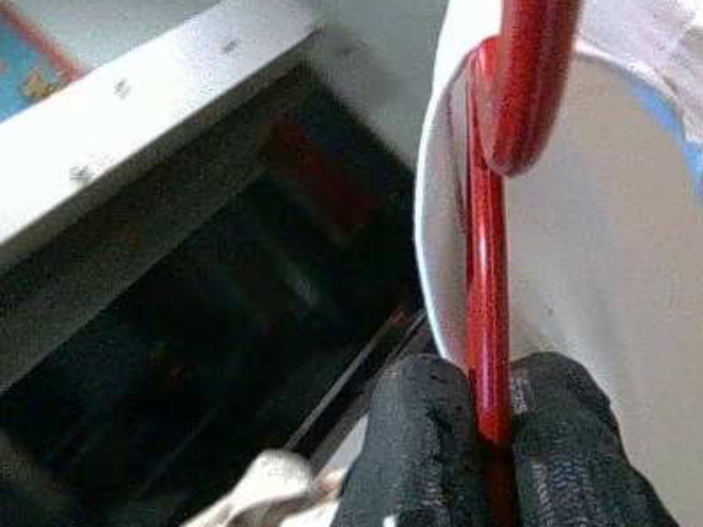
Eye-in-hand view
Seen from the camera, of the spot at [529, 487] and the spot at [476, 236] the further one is the spot at [476, 236].
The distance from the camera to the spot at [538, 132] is 7 cm.
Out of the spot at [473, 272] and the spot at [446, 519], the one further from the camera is the spot at [473, 272].
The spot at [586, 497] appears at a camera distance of 6 cm.
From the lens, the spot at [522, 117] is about 7 cm away.
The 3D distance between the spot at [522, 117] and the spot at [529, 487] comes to 4 cm.
